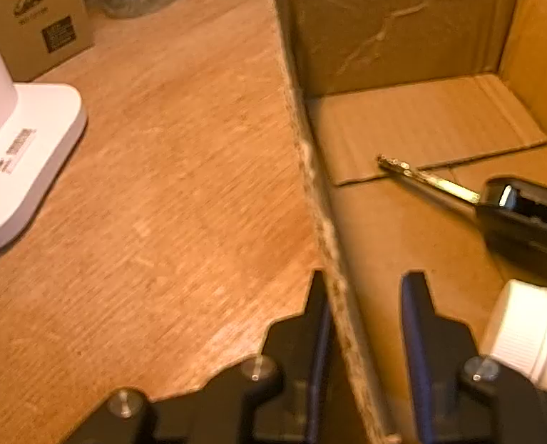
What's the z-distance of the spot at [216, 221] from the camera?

16.9 centimetres.

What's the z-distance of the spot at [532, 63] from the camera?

16.7 centimetres.

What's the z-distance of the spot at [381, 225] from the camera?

15.7 centimetres.

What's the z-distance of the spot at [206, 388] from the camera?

8.0 centimetres.

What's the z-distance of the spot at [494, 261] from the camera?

14.2 centimetres.

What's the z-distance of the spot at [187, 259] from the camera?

16.0 centimetres.

